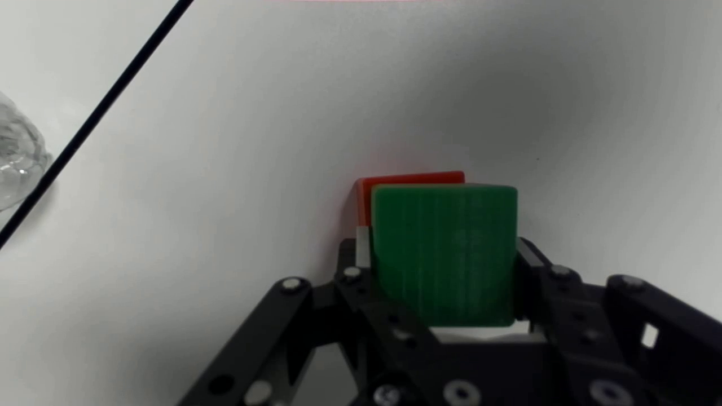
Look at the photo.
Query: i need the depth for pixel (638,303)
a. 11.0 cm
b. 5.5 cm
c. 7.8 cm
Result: a.
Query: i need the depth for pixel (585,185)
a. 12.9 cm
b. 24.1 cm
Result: b.
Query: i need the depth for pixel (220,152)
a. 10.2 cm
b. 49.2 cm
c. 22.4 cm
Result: c.
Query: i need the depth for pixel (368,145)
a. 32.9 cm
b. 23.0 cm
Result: b.
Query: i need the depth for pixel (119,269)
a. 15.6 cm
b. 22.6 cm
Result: b.
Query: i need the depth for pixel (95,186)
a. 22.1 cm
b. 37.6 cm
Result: a.
